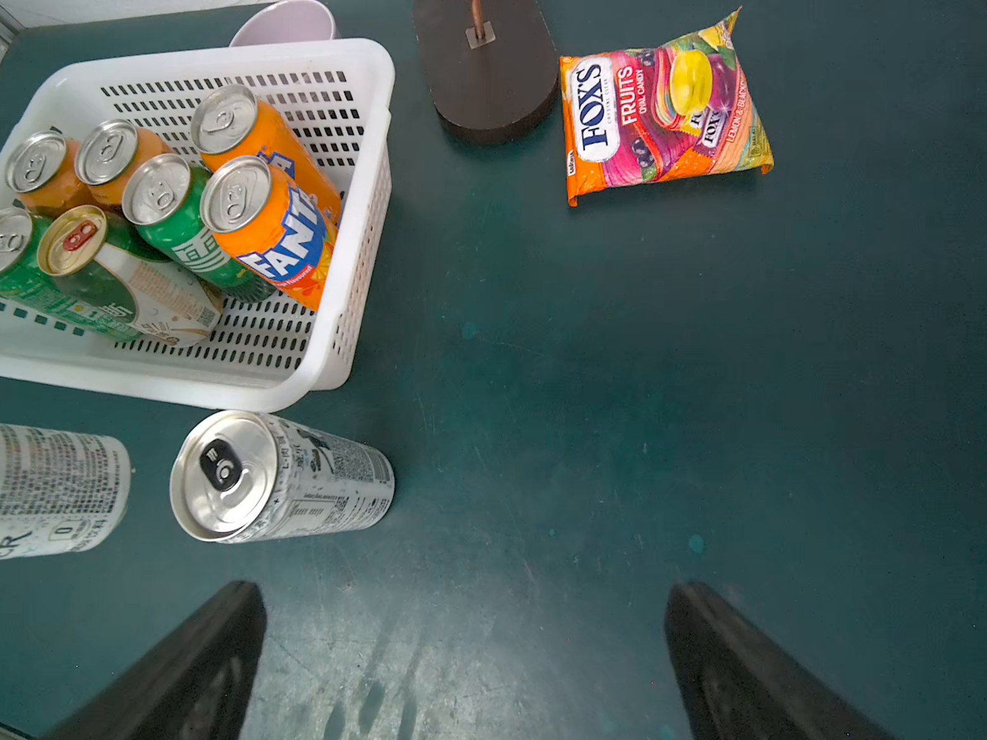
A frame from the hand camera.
Query: Need to move the gripper toward the white perforated basket seen at (278,351) — which way sideways should it go?
1) left 2) right
Result: 1
Query: Could you check if the silver-white can seen at (265,477) is to the left or right of the colourful candy bag seen at (663,118) in this image?
1) left 2) right
Result: 1
Query: Direction in the image for moving the white perforated basket seen at (278,351) to the silver-white can seen at (265,477)? Pick up or down.
1) up 2) down
Result: 2
Query: In the camera image, which side of the orange aluminium Fanta can seen at (265,223) is the gripper on: left or right?
1) left 2) right
Result: 2
Query: Pick farther or closer: relative to the camera, which way must the colourful candy bag seen at (663,118) move to reach the silver-white can seen at (265,477)?
1) closer 2) farther
Result: 1
Query: The silver-white can seen at (265,477) is the goal; which way does the white perforated basket seen at (278,351) move relative to the camera: farther or closer?
1) farther 2) closer
Result: 2
